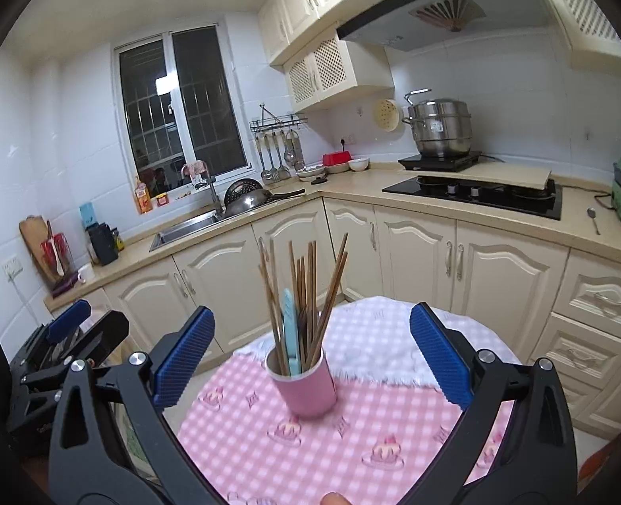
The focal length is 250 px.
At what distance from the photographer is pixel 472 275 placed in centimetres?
70.9

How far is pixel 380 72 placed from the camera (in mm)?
1105

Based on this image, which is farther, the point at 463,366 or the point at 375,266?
the point at 375,266

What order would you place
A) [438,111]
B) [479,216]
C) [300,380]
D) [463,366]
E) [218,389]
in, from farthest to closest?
[438,111], [479,216], [218,389], [300,380], [463,366]

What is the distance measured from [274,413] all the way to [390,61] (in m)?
1.692

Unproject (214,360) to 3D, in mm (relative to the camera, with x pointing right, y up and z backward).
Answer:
(-571, -651, -1285)

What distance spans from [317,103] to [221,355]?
1720 millimetres

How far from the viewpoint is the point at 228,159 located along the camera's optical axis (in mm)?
1658

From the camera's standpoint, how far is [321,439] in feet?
0.893

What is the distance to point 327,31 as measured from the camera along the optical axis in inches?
38.97

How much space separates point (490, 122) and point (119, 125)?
220.2 cm

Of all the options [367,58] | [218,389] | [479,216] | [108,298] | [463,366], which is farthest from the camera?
[367,58]

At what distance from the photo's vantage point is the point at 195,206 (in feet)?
5.108

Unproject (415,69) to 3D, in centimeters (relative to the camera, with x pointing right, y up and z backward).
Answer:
(59.7, 101.8, -100.1)

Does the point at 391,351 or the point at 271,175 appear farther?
the point at 271,175

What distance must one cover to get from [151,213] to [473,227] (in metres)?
1.776

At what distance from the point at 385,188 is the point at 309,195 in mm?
437

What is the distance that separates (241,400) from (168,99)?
1.856m

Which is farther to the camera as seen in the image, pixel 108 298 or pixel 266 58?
pixel 266 58

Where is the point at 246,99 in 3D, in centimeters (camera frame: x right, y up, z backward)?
(-47.2, 110.4, -149.9)

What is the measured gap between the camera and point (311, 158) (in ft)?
6.167

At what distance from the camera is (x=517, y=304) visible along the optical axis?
56.7 centimetres

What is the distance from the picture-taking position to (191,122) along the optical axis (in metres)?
1.430
